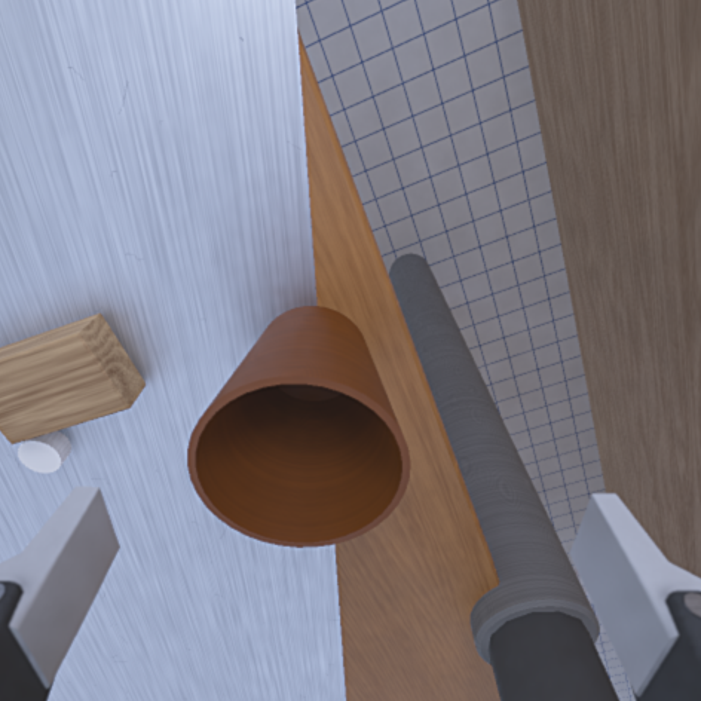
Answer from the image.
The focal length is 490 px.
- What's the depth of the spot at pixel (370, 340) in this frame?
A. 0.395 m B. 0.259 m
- B
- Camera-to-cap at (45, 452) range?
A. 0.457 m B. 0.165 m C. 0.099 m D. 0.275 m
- D
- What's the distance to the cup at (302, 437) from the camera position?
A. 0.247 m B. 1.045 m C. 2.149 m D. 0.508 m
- A
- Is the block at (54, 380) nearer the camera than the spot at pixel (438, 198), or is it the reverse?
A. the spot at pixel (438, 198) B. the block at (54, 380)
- B
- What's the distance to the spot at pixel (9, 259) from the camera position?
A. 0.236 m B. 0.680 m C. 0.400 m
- A
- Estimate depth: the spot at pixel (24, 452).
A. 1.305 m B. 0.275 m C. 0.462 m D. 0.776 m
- B
